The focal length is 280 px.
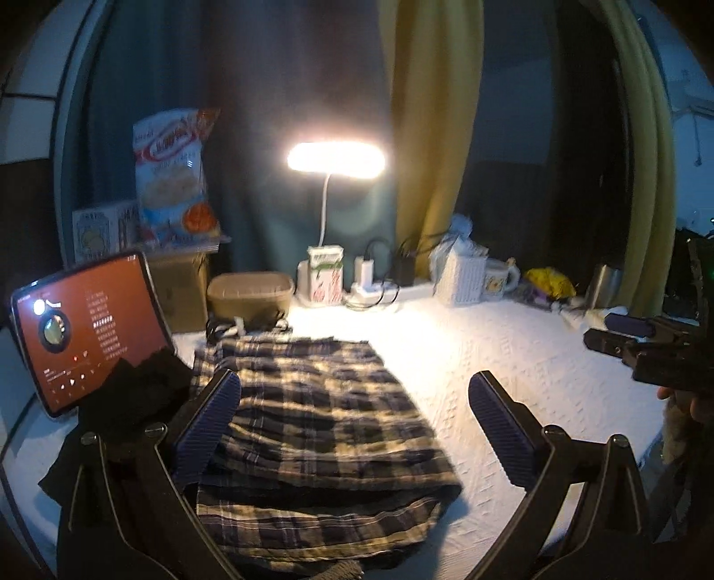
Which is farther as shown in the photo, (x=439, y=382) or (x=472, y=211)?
(x=472, y=211)

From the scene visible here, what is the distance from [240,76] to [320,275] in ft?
1.455

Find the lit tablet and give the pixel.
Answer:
(89, 330)

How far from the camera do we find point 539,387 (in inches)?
13.42

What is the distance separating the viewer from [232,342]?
31.3cm

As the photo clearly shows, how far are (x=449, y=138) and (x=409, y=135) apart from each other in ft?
0.274

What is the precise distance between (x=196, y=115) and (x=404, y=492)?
0.702 m

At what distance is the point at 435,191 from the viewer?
557mm

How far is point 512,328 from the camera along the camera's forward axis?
505mm

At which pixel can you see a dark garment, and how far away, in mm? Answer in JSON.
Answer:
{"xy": [134, 393], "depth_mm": 232}

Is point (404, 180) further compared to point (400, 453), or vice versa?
point (404, 180)

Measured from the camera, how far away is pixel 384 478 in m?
0.195

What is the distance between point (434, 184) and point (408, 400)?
456mm

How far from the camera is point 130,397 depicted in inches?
8.77

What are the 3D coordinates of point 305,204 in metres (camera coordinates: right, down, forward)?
(-0.099, -0.179, 0.521)

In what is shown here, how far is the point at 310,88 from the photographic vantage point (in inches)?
15.76

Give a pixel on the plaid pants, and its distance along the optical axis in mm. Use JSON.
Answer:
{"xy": [313, 424], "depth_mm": 235}

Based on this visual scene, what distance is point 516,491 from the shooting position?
0.641ft

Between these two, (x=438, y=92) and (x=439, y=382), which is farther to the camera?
(x=438, y=92)

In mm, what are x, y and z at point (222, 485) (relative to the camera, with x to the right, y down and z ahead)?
(-117, 167, 176)
